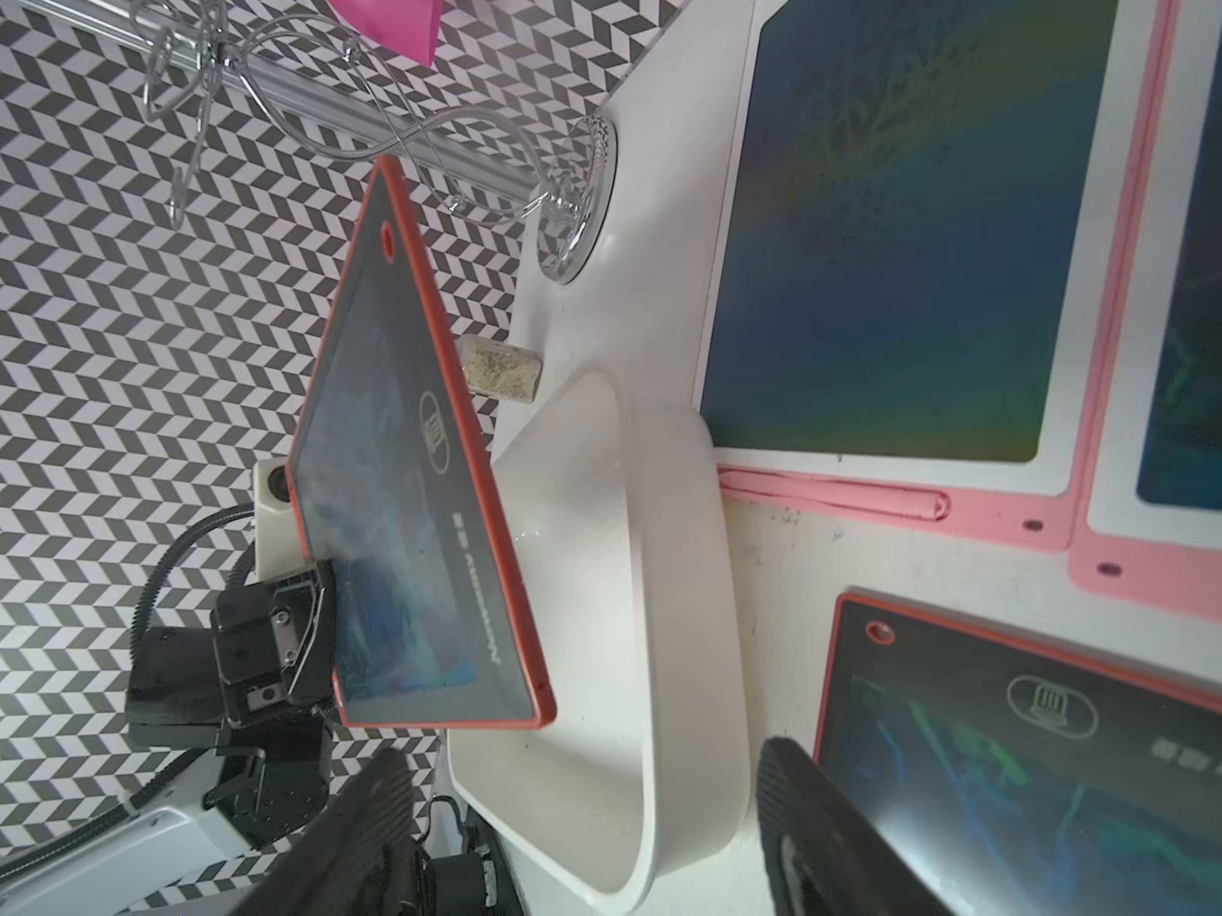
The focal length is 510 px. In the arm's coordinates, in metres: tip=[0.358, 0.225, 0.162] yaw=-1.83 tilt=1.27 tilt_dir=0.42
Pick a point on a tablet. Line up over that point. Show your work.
Tablet: at (411, 515)
Spot straight below the gripper: (542, 763)
Offset right in the picture ≈ -0.051 m
Offset up in the picture ≈ 0.056 m
Picture right, in the arm's axes = (cos(yaw), sin(yaw)) = (cos(-1.83), sin(-1.83)) = (-0.256, -0.967)
Picture up, in the arm's axes = (-sin(yaw), cos(yaw)) = (0.967, -0.256)
Move = offset right × picture right + offset up × picture up = -0.051 × (-0.256, -0.967) + 0.056 × (0.967, -0.256) = (0.067, 0.035) m
Target = tip + move = (0.358, 0.225) + (0.067, 0.035) = (0.425, 0.260) m
Length of the move = √(0.067² + 0.035²) = 0.076 m
Lined up before the move (within 0.02 m)? 0.076 ≥ 0.02, so no
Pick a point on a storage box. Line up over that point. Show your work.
Storage box: at (682, 635)
Spot straight below the gripper: (542, 763)
Offset right in the picture ≈ -0.081 m, after correcting for the viewing angle (in raw pixels, the point is right of the landing spot)
Offset up in the picture ≈ 0.032 m
Picture right, in the arm's axes = (cos(yaw), sin(yaw)) = (cos(-1.83), sin(-1.83)) = (-0.256, -0.967)
Picture up, in the arm's axes = (-sin(yaw), cos(yaw)) = (0.967, -0.256)
Move = offset right × picture right + offset up × picture up = -0.081 × (-0.256, -0.967) + 0.032 × (0.967, -0.256) = (0.052, 0.070) m
Target = tip + move = (0.358, 0.225) + (0.052, 0.070) = (0.410, 0.295) m
Length of the move = √(0.052² + 0.070²) = 0.087 m
Lined up before the move (within 0.02 m)? 0.087 ≥ 0.02, so no
